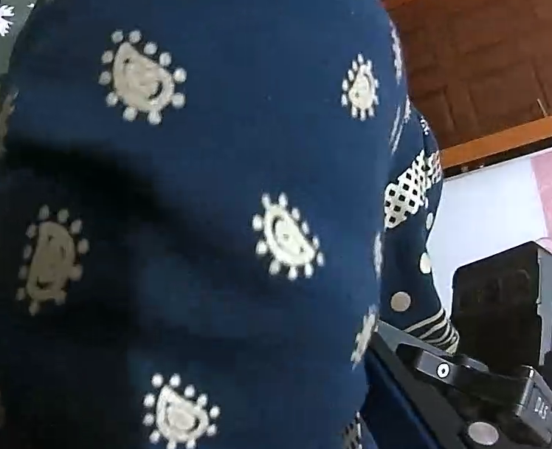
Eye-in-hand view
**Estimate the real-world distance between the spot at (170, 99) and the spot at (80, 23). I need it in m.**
0.018 m

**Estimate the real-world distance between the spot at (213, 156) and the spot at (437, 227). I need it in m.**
1.208 m

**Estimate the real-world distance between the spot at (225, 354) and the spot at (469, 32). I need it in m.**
2.027 m

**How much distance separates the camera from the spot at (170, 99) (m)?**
0.055 m

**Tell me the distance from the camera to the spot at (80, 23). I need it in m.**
0.055 m

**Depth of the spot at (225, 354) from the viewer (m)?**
0.059 m

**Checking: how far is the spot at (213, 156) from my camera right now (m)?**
0.057 m

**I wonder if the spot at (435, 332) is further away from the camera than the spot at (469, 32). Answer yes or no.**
no

